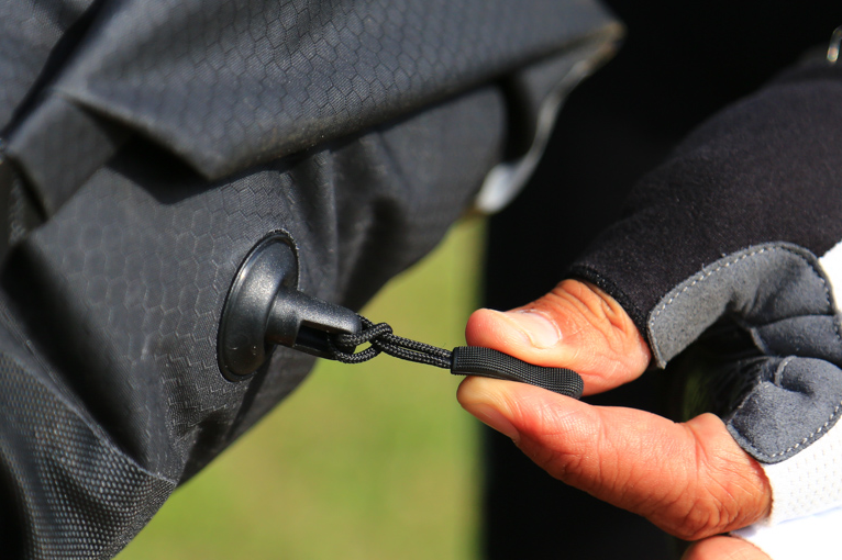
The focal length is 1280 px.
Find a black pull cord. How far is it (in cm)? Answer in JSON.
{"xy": [452, 359], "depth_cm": 25.2}
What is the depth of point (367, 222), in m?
0.288
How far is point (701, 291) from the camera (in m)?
0.271
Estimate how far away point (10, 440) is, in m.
0.228
